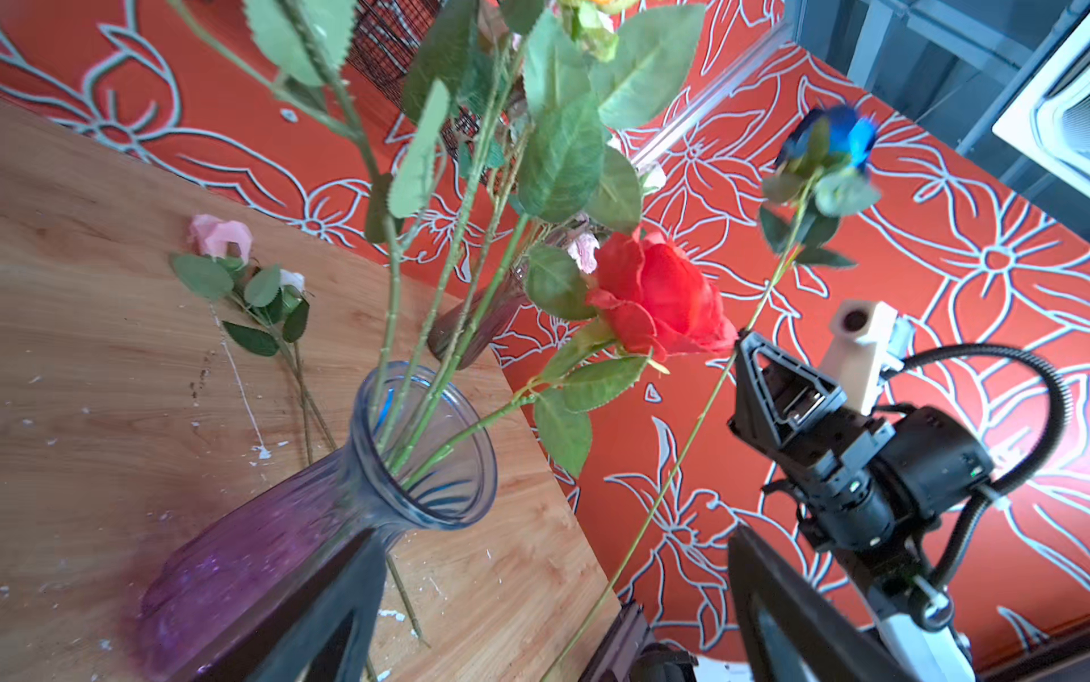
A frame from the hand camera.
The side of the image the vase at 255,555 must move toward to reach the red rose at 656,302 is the right.
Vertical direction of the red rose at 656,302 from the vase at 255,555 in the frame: up
